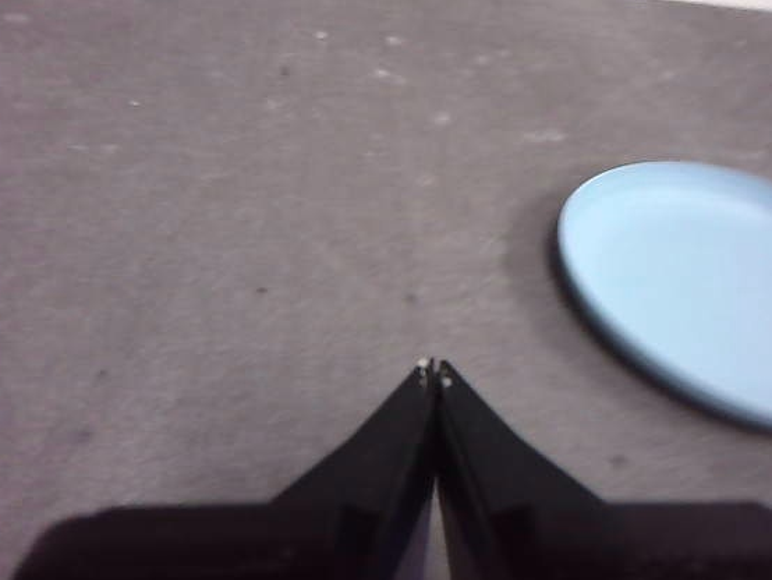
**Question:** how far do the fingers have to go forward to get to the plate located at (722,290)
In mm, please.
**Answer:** 223 mm.

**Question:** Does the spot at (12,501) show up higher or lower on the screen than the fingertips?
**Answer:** Lower.

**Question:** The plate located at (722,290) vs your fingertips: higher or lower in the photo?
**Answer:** Higher.

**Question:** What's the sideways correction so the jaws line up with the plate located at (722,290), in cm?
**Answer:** Right 16 cm.

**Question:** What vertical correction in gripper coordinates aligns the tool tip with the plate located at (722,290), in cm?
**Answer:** Down 7 cm.

